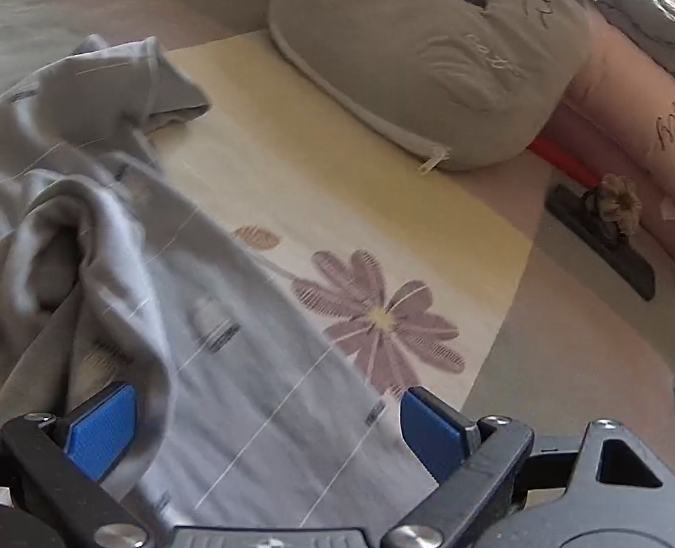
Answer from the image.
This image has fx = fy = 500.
Prompt: How far away from the viewer does the spot at 176,37 sit?
Response: Roughly 0.411 m.

Prompt: Which of the long crumpled garment located at 126,245 and the grey cushion located at 429,30 is the camera farther from?
Response: The grey cushion is further away.

Prompt: How much distance separates the camera from the spot at 553,18?
Response: Somewhere near 0.441 m.

Prompt: Between the spot at 644,462 and the spot at 377,163, which is further from where the shot was taken?
Response: The farther one is the spot at 377,163.

Prompt: I want to know how far the grey cushion located at 429,30 is from the spot at 176,37.
Response: Around 0.236 m.

Prompt: Depth difference? the spot at 174,523 vs. the spot at 591,456.
Response: By about 0.098 m.

